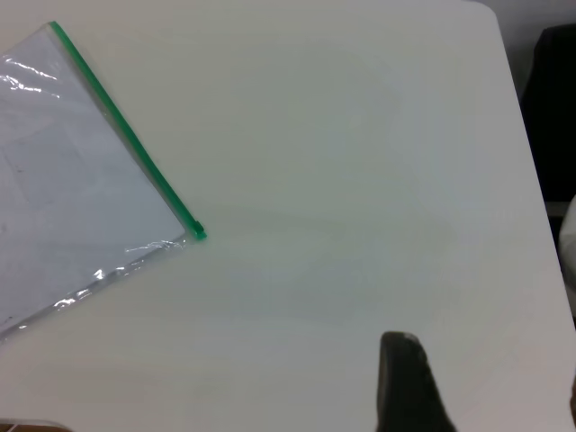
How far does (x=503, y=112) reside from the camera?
25.05 inches

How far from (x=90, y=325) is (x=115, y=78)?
0.298 meters

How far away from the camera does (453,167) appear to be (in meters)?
0.590

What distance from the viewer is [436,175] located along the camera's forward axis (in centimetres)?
58.5

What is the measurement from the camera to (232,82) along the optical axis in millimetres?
640

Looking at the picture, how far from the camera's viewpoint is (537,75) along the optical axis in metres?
0.894

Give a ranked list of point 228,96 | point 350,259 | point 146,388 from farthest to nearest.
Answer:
point 228,96
point 350,259
point 146,388

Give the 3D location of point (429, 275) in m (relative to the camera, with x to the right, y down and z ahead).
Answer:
(0.139, 0.052, 0.521)

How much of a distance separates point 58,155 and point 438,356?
16.62 inches

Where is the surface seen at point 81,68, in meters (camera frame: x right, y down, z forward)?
(-0.230, -0.174, 0.631)

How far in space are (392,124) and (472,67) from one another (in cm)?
14.3

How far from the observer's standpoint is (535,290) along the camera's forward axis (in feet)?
1.700

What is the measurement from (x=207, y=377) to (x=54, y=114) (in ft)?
1.107

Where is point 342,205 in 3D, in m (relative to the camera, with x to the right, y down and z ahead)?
(0.061, -0.015, 0.558)

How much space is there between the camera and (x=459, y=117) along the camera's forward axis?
62.9 centimetres

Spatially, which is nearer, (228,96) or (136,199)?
(136,199)

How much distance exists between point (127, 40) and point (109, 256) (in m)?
0.294

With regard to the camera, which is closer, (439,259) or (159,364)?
(159,364)

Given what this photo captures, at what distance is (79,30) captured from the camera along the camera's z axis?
0.672 m

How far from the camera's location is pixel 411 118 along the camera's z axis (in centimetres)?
62.4

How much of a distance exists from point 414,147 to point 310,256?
0.182 m

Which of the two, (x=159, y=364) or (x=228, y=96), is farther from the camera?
(x=228, y=96)

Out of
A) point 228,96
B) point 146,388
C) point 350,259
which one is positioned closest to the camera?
point 146,388
